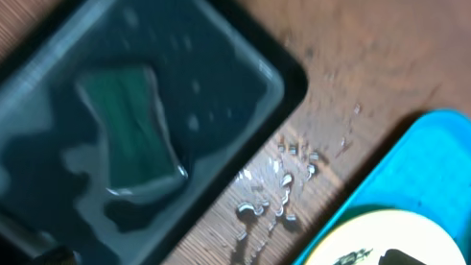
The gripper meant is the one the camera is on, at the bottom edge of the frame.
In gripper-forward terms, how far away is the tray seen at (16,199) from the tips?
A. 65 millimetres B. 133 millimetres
B.
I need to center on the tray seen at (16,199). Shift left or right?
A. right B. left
B.
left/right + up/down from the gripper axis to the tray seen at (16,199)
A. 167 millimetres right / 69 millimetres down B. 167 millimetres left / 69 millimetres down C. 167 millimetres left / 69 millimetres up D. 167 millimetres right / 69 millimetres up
B.
